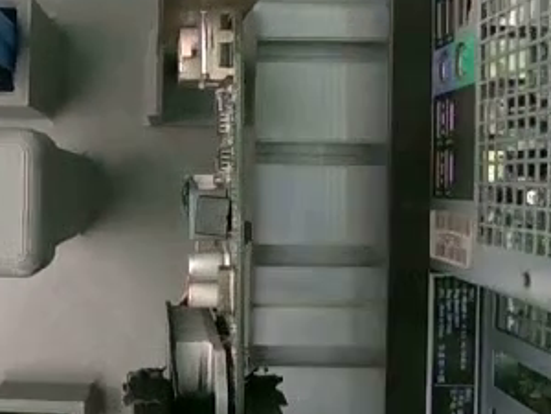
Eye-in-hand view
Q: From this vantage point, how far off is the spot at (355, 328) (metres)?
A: approximately 0.290 metres
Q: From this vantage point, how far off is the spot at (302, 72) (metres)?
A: approximately 0.284 metres
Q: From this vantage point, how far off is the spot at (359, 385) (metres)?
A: approximately 0.291 metres
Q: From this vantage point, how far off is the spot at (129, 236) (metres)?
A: approximately 0.274 metres
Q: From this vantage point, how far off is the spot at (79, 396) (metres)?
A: approximately 0.256 metres
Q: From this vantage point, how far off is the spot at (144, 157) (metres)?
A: approximately 0.274 metres
